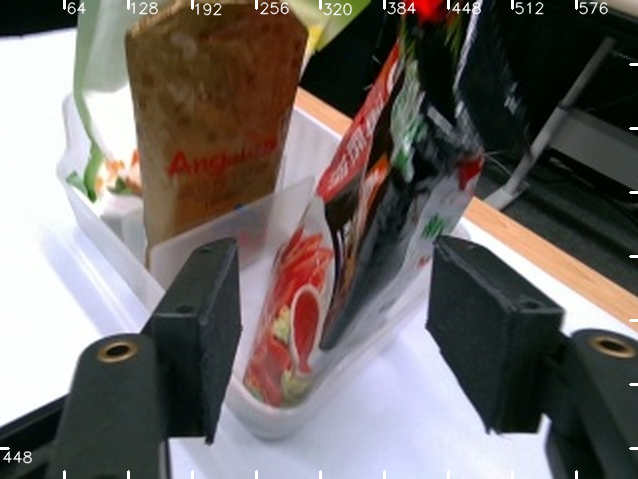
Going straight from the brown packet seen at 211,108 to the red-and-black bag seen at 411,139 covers 5 inches.
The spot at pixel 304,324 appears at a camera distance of 8 inches.
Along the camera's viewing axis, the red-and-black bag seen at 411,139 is 4 inches out.
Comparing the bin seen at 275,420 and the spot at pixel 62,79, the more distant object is the spot at pixel 62,79.
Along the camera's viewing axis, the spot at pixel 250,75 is 8 inches out.
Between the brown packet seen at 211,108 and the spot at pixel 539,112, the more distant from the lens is the spot at pixel 539,112.
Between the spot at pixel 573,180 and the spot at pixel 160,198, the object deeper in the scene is the spot at pixel 573,180.
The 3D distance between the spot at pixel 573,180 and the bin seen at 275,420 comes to 82 inches.
